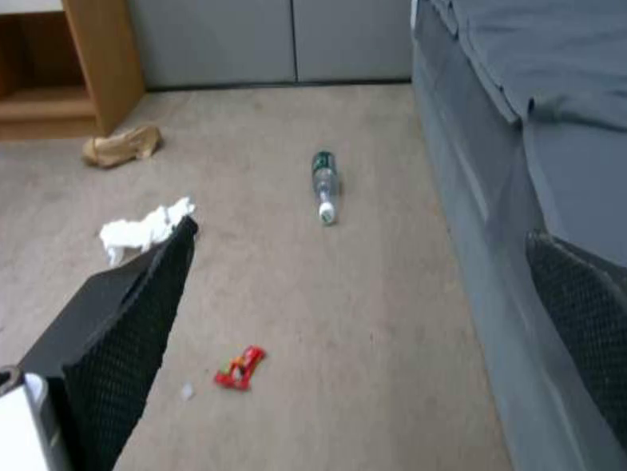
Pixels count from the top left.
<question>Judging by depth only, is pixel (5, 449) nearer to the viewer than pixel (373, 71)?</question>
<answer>yep</answer>
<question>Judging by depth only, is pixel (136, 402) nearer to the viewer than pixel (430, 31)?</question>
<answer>yep</answer>
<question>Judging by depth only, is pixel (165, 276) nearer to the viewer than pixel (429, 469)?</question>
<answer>yep</answer>
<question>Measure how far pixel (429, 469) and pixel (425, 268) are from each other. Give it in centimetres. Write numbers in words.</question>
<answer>thirty-one centimetres</answer>
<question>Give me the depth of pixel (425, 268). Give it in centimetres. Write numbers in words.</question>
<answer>seventy-one centimetres</answer>
